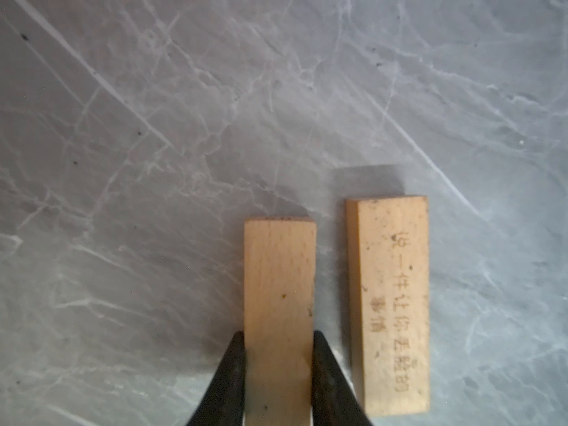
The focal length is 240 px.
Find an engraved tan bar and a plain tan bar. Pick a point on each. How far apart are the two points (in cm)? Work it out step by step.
Engraved tan bar: at (391, 306), depth ≈ 8.4 cm
Plain tan bar: at (279, 272), depth ≈ 8.1 cm
Gap across the image ≈ 4.1 cm
Depth gap = 8.4 − 8.1 = 0.3 cm
Total distance = √(gap across the image² + depth gap²) = √(4.1² + 0.3²) = 4.1 cm
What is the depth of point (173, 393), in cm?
10.1
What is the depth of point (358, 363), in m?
0.091
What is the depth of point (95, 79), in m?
0.090
